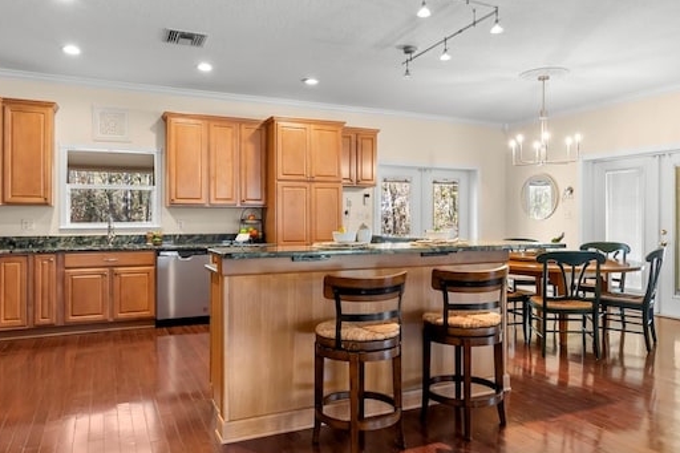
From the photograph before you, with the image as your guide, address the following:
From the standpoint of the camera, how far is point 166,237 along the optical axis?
6.10 meters

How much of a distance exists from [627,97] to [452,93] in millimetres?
2277

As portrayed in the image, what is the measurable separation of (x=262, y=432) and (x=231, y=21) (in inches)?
123

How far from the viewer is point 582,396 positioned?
11.2ft

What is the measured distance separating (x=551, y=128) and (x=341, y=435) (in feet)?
20.5

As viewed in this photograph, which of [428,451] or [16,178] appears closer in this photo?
[428,451]

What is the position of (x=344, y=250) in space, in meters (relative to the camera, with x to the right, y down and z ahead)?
(0.03, 0.14, 2.95)

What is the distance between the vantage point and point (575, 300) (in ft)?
14.7

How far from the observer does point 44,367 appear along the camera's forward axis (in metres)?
4.12

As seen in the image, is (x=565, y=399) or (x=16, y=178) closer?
(x=565, y=399)

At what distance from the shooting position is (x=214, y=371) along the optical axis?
3.12 meters

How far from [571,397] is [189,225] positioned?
15.3ft

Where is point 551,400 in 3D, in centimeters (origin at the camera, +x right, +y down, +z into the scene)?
(144, 118, 336)

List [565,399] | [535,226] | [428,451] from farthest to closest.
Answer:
[535,226] → [565,399] → [428,451]

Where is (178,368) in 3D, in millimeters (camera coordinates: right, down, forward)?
(-1329, 1167, 4075)

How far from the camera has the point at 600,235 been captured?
693 centimetres

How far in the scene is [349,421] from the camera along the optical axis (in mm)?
2569

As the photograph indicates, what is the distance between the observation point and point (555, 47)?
4539 mm

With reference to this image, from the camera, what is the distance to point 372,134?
7013 millimetres

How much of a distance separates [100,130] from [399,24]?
12.4 ft

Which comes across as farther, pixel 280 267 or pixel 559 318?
pixel 559 318

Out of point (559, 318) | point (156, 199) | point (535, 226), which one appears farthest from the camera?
point (535, 226)

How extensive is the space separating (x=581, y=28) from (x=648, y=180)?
3.05m
